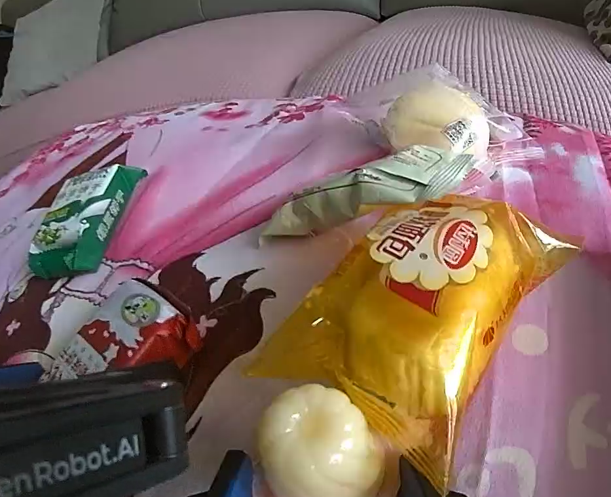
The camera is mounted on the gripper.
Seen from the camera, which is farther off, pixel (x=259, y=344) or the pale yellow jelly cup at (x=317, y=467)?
pixel (x=259, y=344)
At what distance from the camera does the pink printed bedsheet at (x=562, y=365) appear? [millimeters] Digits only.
117
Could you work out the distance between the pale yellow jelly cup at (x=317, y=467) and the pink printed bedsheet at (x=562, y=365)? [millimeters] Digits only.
95
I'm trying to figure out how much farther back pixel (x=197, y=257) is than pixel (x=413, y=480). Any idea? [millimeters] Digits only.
105
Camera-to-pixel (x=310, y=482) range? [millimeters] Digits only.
83
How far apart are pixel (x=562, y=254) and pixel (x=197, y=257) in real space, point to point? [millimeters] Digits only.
157
